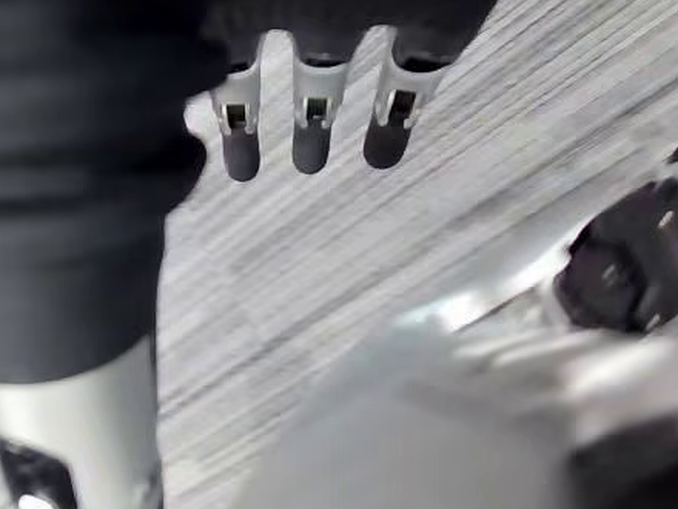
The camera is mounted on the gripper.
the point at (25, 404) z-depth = 5.6 cm
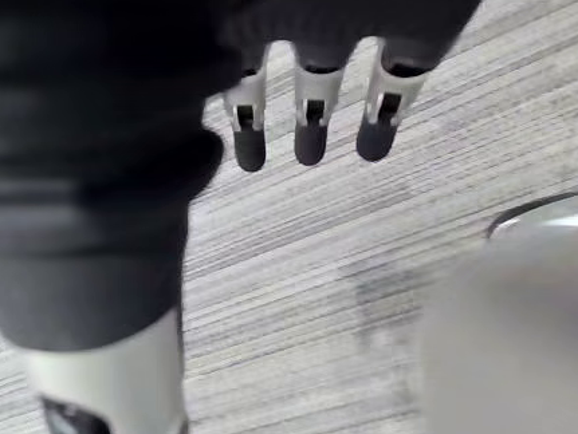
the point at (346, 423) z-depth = 48.8 cm
